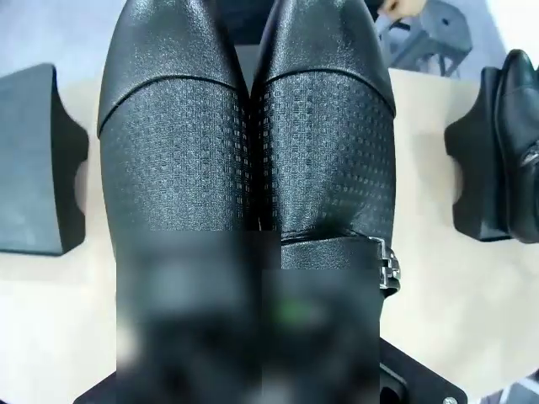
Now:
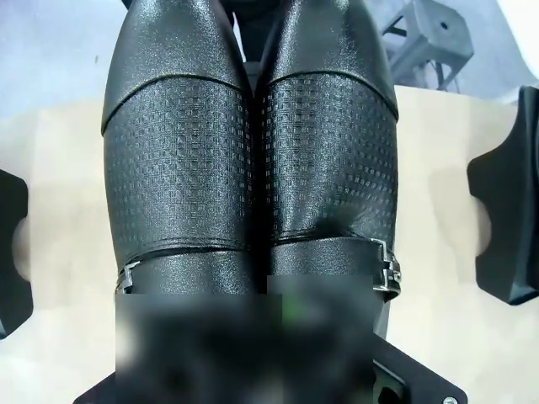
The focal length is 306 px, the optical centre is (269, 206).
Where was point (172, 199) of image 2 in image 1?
moved
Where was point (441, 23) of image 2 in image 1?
[443, 19]
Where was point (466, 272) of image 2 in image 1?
[445, 217]
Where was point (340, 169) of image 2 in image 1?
moved
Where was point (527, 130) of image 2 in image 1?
[488, 102]
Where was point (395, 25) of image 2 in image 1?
[401, 21]
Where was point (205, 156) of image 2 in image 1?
moved
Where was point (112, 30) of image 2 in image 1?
hidden
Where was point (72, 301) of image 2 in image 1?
hidden
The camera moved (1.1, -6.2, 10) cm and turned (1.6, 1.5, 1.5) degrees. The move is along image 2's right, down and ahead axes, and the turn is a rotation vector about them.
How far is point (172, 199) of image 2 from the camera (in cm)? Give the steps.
Same point in image 1: it moved, so can't triangulate
Depth ≈ 10.2 cm
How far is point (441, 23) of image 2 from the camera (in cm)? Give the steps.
Same point in image 1: (443, 19)
Lens distortion: too large to triangulate
Depth ≈ 89.8 cm
